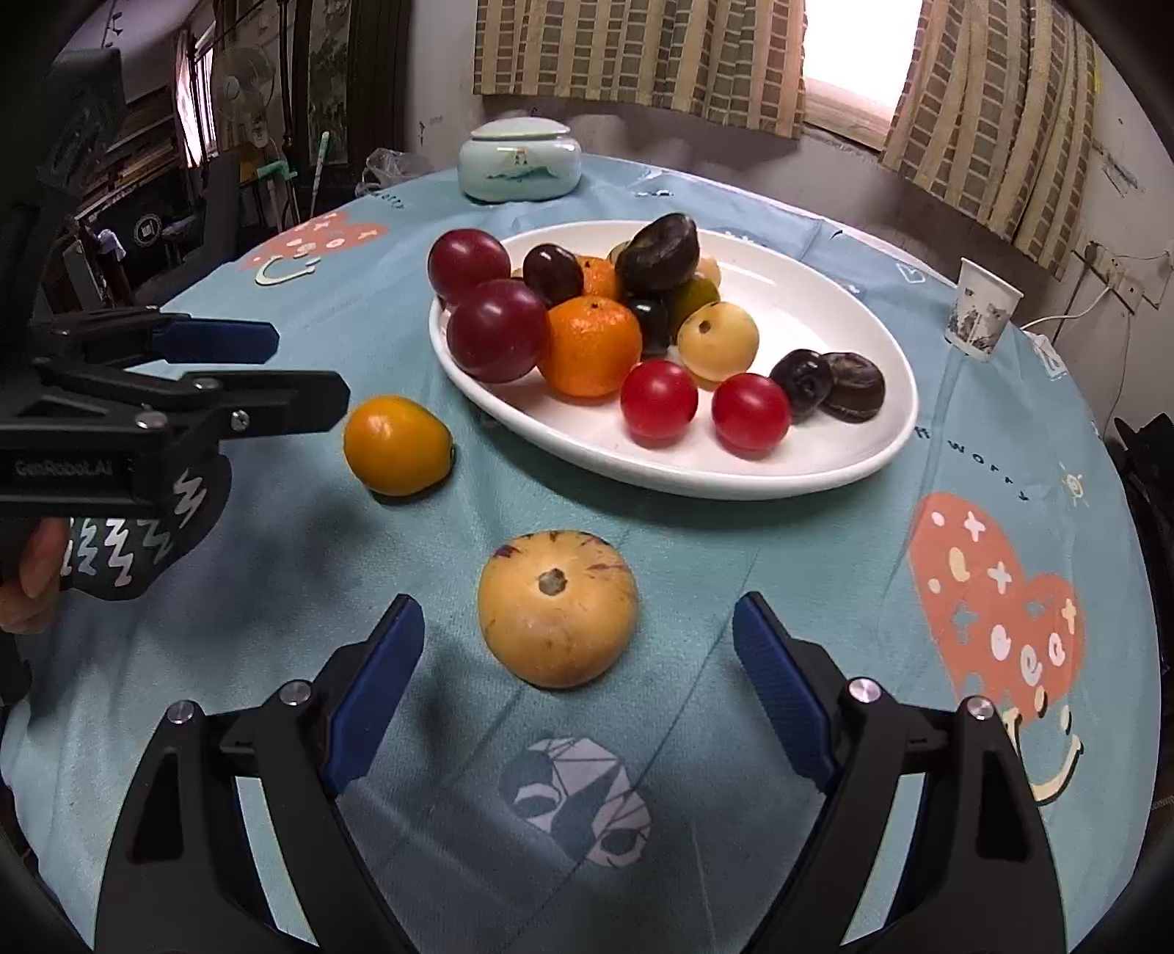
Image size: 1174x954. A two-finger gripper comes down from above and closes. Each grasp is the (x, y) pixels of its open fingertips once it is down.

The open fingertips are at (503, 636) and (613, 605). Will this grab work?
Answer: No

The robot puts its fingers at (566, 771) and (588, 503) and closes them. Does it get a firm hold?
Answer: No

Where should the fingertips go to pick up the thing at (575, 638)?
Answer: [[448, 615], [668, 622]]

